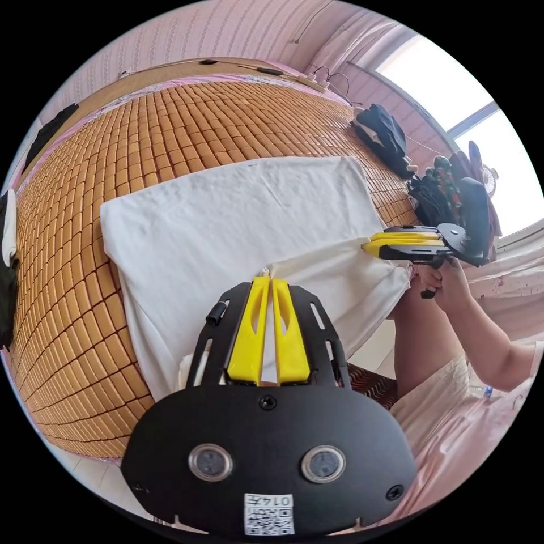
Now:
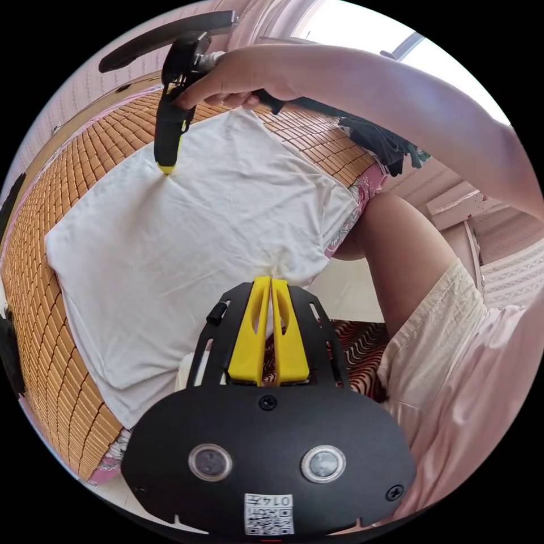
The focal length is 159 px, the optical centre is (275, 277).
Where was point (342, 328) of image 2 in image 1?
[357, 374]
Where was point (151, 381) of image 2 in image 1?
hidden
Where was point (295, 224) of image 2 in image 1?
[376, 302]
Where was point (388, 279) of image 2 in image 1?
[411, 350]
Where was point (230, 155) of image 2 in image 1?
[343, 216]
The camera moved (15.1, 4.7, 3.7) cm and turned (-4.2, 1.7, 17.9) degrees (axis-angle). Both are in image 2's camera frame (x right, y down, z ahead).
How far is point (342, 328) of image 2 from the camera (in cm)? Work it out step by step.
Match in image 1: (357, 374)
Lens distortion: too large to triangulate
Depth ≈ 39.9 cm
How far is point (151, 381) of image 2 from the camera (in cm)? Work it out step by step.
Match in image 1: hidden, so can't triangulate
Depth ≈ 12.5 cm
